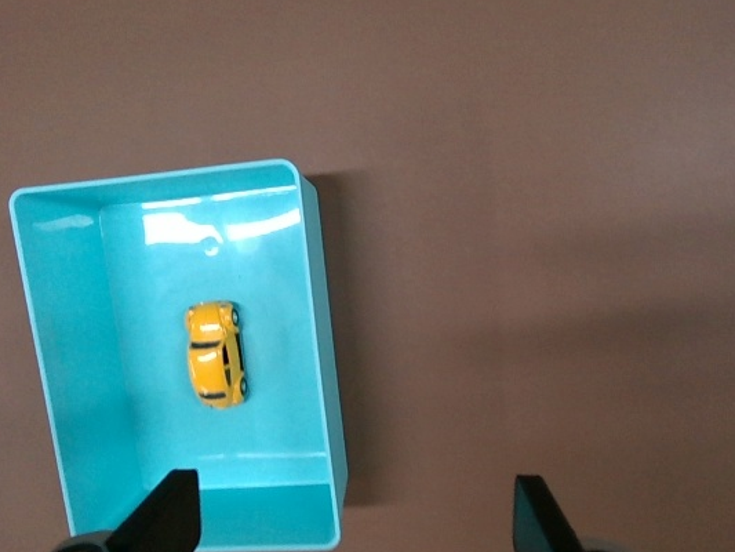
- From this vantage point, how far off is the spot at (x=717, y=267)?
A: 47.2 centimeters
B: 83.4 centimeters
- A
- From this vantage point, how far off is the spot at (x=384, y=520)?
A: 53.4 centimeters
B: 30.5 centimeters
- A
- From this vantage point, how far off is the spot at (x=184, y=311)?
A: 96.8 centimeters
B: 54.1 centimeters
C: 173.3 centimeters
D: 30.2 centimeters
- B
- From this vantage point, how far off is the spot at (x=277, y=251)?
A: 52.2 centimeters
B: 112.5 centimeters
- A
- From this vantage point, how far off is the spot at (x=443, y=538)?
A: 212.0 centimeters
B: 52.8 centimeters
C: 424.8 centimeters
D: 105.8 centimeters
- B
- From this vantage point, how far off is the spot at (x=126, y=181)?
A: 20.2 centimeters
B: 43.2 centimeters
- B
